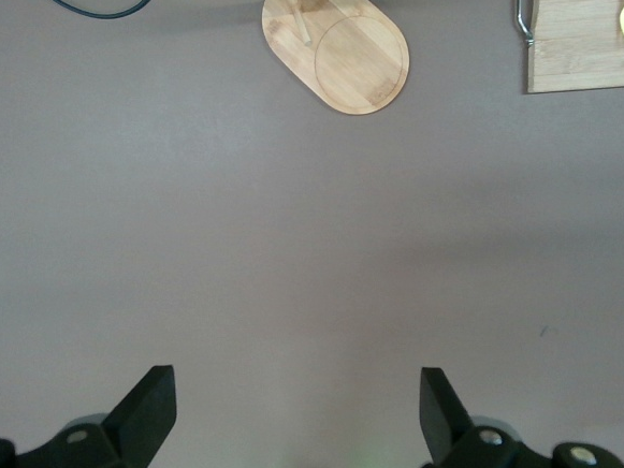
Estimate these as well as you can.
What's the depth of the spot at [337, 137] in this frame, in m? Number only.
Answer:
0.593
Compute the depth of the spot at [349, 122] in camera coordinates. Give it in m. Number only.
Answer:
0.589
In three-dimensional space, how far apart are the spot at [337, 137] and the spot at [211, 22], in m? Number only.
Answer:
0.234
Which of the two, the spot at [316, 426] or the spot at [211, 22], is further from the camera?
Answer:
spot at [316, 426]
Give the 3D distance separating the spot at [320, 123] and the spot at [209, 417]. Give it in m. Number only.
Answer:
0.504
